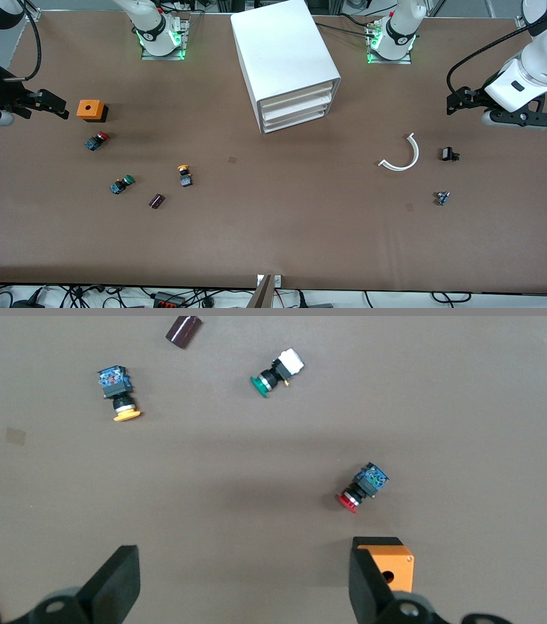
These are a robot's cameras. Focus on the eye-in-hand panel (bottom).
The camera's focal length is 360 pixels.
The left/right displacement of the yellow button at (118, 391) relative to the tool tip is 209 mm left.
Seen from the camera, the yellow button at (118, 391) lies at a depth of 522 mm.
